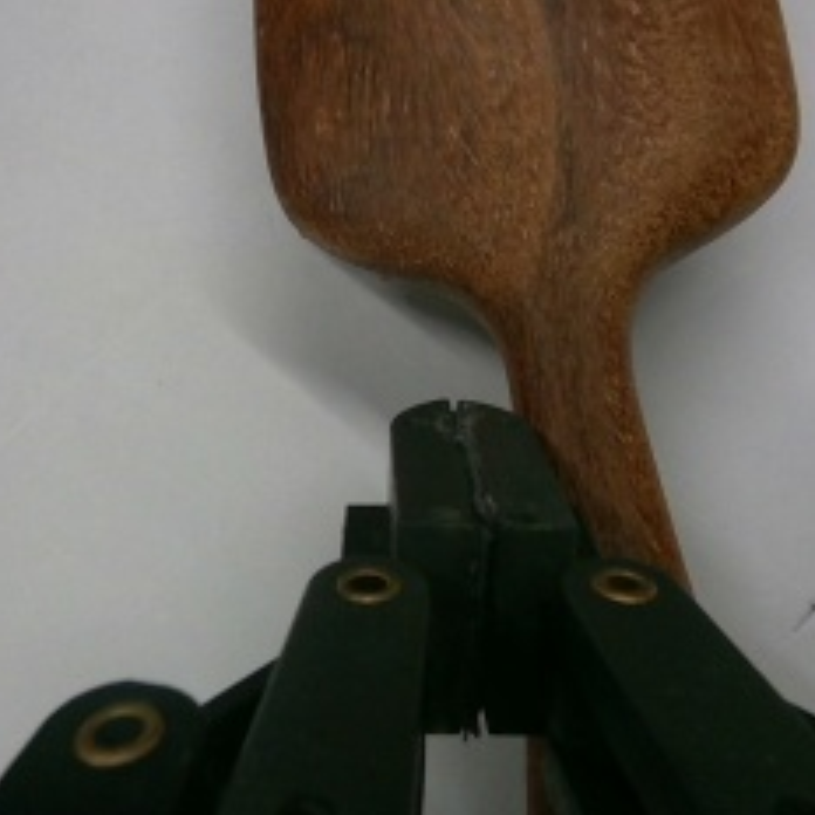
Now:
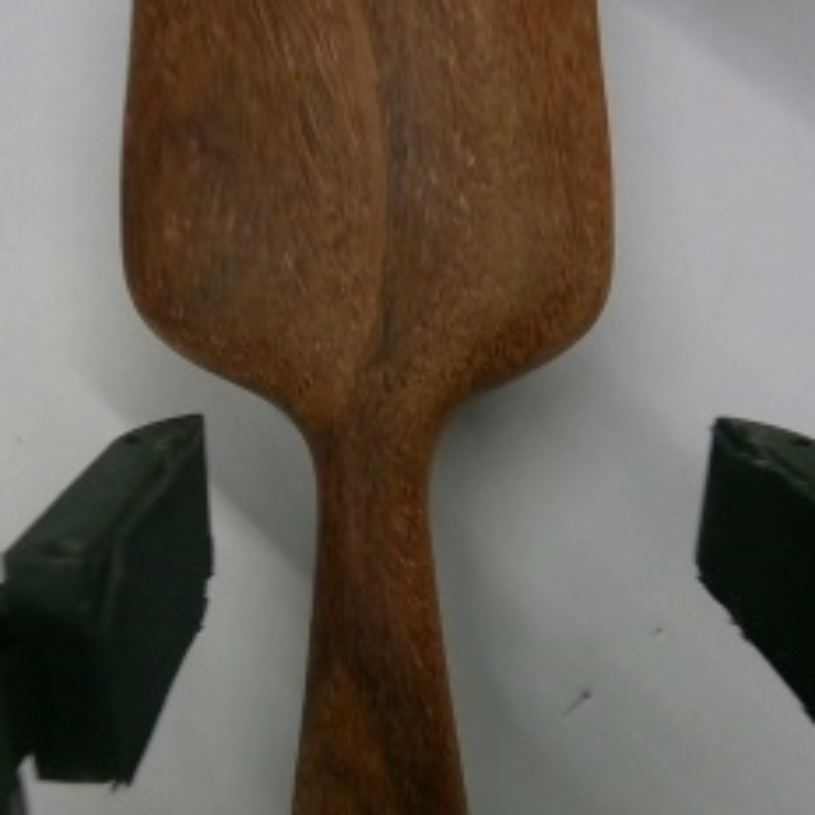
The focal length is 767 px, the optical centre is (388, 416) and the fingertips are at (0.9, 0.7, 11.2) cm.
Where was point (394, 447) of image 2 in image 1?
[594, 313]
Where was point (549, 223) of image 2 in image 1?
[729, 64]
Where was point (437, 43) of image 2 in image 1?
out of view
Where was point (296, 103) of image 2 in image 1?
out of view
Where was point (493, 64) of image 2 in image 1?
out of view
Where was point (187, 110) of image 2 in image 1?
[324, 7]
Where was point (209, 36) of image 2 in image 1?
out of view
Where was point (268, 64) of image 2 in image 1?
out of view
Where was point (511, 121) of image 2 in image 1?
out of view
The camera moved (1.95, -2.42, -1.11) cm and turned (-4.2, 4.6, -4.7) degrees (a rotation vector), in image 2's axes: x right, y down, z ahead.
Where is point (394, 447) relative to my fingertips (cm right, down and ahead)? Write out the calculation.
In image 1: (594, 313)
Lens distortion: small
Without the rotation = (594, 313) rotated by (4.2, -4.6, 4.7) degrees = (541, 272)
Parallax in y = 272 − 447 = -175 px
Pixels from centre = 272 − 416 = -144 px
Depth = (focal length × move down − pixels from centre × move ahead) / parallax = (767 × (-2.42) − (-144) × (-1.11)) / (-175) = (-1856.14 − 159.84) / (-175) = -2015.98 / (-175) = 11.5 cm
Right of the camera = (x − centre x) × depth / focal length = (394 − 388) × 11.5 / 767 = 0.1 cm
Down from the camera = (y − centre y) × depth / focal length = (447 − 416) × 11.5 / 767 = 0.5 cm
Offset = (right, down, depth) − fingertips = (0.1, 0.5, 11.5) − (0.9, 0.7, 11.2) = (-0.8, -0.2, 0.3) cm
Is that point where the fingertips would close? yes
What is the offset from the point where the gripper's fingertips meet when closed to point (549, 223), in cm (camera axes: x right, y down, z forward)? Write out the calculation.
In image 1: (729, 64)
Lens distortion: small
Without the rotation = (729, 64) rotated by (4.2, -4.6, 4.7) degrees = (698, 34)
Parallax in y = 34 − 223 = -189 px
Pixels from centre = 34 − 416 = -382 px
Depth = (focal length × move down − pixels from centre × move ahead) / parallax = (767 × (-2.42) − (-382) × (-1.11)) / (-189) = (-1856.14 − 424.02) / (-189) = -2280.16 / (-189) = 12.1 cm
Right of the camera = (x − centre x) × depth / focal length = (549 − 388) × 12.1 / 767 = 2.5 cm
Down from the camera = (y − centre y) × depth / focal length = (223 − 416) × 12.1 / 767 = -3.0 cm
Offset = (right, down, depth) − fingertips = (2.5, -3.0, 12.1) − (0.9, 0.7, 11.2) = (1.6, -3.7, 0.9) cm
Is that point where the fingertips would close? no
